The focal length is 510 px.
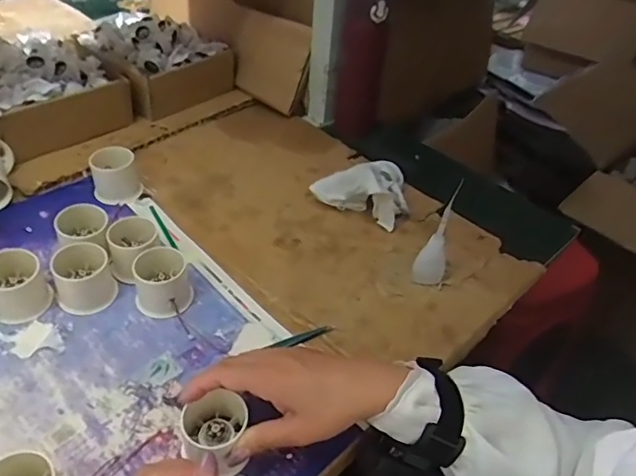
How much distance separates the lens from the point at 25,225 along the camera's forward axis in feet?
1.928

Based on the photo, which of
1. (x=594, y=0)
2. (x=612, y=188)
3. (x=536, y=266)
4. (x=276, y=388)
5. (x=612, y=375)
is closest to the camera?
(x=276, y=388)

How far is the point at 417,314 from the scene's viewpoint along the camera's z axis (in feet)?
1.802

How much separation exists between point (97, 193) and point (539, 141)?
1052 millimetres

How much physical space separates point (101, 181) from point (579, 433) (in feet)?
1.862

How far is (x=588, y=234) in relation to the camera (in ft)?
3.849

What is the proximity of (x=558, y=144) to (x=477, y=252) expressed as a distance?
808 mm

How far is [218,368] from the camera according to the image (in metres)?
0.393

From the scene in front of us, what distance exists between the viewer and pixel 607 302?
1293mm

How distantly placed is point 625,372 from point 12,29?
5.423ft

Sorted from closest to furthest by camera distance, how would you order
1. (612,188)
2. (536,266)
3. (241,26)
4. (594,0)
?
(536,266)
(241,26)
(612,188)
(594,0)

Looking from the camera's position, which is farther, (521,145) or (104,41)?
(521,145)

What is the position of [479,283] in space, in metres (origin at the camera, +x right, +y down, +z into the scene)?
(0.185, 0.052, 0.588)

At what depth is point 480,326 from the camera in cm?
54.9

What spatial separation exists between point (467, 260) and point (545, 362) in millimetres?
889

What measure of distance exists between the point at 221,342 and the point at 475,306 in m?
0.278

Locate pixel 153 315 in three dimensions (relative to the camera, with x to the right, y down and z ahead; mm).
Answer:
(-166, 79, 519)

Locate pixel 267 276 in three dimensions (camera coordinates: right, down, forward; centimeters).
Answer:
(-5.6, 4.3, 57.2)

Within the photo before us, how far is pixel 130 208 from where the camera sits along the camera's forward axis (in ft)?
2.063

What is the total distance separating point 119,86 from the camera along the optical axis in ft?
2.344

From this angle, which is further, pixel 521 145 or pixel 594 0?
pixel 594 0

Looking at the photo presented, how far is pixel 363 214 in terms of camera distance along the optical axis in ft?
2.211

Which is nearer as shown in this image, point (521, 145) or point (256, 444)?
point (256, 444)
